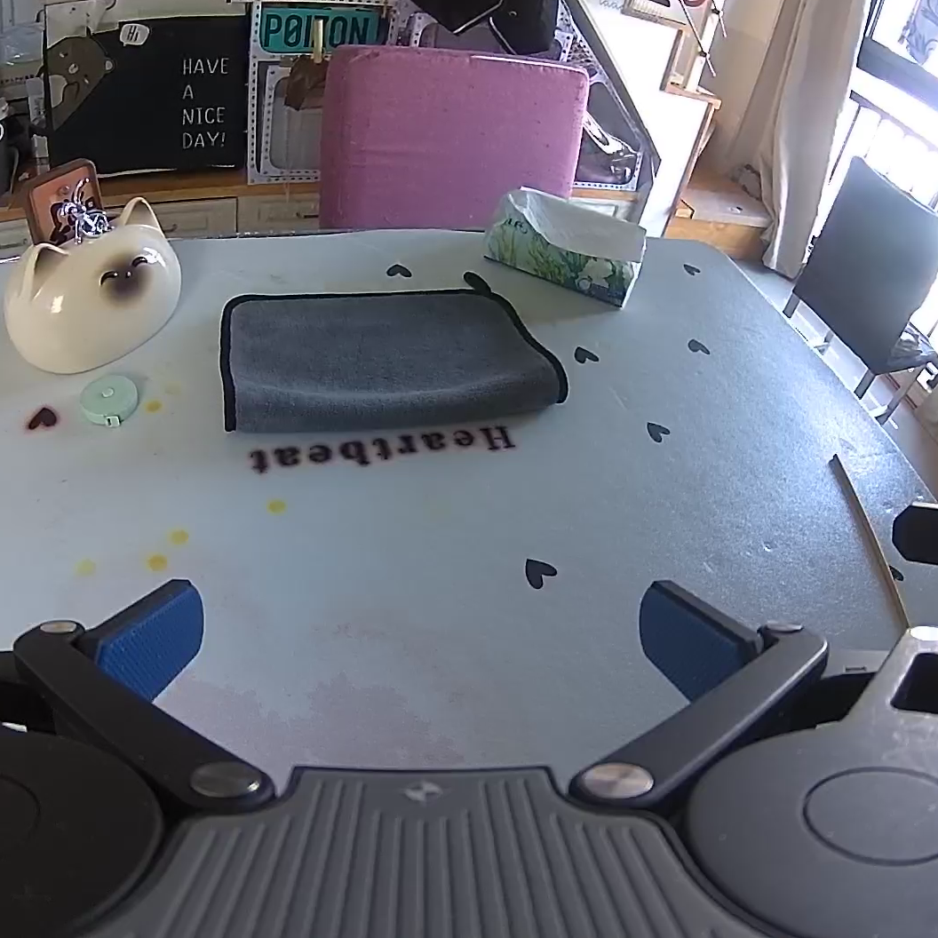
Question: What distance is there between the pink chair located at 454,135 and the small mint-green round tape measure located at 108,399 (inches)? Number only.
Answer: 56.3

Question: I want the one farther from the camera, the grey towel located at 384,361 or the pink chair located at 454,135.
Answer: pink chair

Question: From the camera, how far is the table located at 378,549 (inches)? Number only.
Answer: 18.3

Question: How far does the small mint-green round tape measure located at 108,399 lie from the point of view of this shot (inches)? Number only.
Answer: 19.9

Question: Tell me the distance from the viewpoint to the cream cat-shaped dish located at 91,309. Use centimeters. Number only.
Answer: 50.9

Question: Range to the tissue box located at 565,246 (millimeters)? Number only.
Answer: 695

